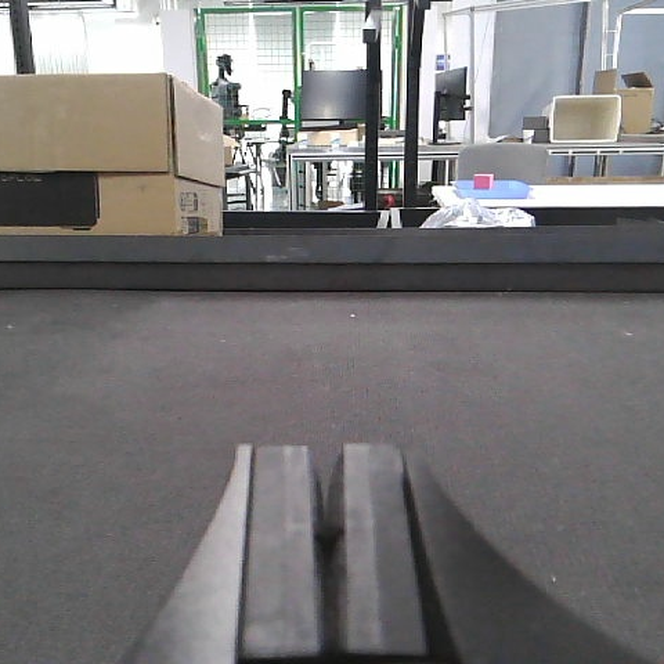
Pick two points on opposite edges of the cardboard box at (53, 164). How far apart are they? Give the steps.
Actual span ≈ 20.8 cm
Edges: (53, 75), (53, 233)
Span in the image = 233 - 75 = 158 px
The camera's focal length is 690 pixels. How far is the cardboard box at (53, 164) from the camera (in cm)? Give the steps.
Depth = focal length × actual span / span in the image = 690 × 20.8 / 158 = 90.8 cm
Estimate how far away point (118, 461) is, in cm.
49.2
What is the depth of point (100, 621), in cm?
33.8
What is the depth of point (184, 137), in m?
0.952
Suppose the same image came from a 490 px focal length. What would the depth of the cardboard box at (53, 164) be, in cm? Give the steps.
Depth = focal length × actual span / span in the image = 490 × 20.8 / 158 = 64.5 cm
